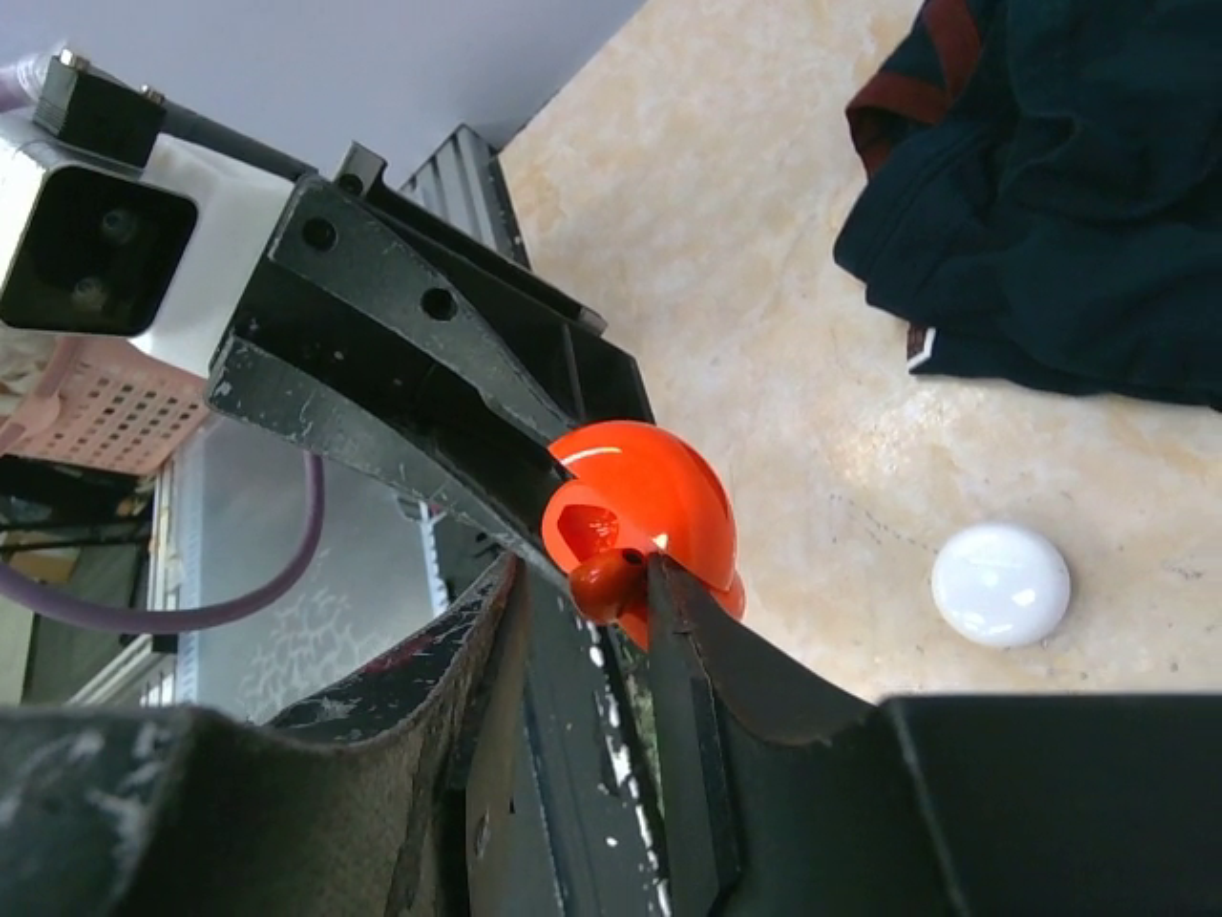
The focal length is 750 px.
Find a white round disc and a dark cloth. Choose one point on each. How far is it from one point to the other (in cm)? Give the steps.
White round disc: at (999, 574), depth ≈ 28.6 cm
Dark cloth: at (1037, 214), depth ≈ 28.9 cm
Offset across the image ≈ 14.1 cm
Depth offset = 28.9 - 28.6 = 0.3 cm
Distance = sqrt(offset across the image^2 + depth offset^2) = sqrt(14.1^2 + 0.3^2) = 14.1 cm
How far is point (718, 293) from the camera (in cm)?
43.9
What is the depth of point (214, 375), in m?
0.18
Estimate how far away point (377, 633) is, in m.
0.55
